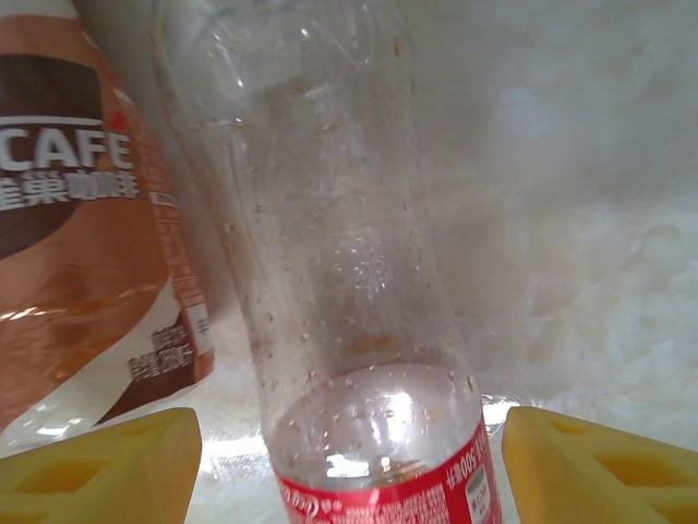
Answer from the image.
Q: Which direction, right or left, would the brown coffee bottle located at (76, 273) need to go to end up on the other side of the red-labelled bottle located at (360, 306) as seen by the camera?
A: Right.
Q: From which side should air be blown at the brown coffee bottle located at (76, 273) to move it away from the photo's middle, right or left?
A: Right.
